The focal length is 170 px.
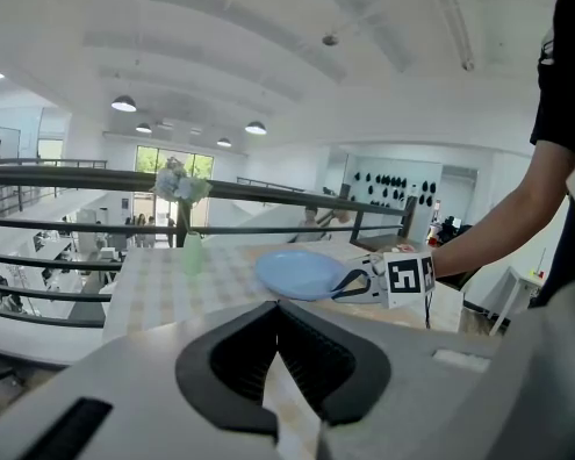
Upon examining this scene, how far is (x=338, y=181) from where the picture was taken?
198.69 inches

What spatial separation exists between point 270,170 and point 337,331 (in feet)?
17.978

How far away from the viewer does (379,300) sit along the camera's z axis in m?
0.302

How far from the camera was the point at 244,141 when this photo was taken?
5.370 metres

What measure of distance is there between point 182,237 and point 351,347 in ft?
2.657

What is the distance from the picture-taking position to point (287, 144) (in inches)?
180.48

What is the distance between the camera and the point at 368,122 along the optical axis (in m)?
2.882

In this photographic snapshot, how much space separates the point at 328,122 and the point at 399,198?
2.587 m

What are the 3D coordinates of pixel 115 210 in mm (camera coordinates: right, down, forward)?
(-5373, -474, 4103)

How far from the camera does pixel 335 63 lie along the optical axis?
2.470 meters

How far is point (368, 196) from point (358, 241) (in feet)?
12.519

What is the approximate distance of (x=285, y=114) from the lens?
14.321 ft

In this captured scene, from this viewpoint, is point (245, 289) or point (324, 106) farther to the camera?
point (324, 106)

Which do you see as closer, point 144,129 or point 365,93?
point 365,93

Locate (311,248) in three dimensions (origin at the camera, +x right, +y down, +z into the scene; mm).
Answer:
(130, 97, 934)

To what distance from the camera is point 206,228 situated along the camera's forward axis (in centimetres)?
78.6
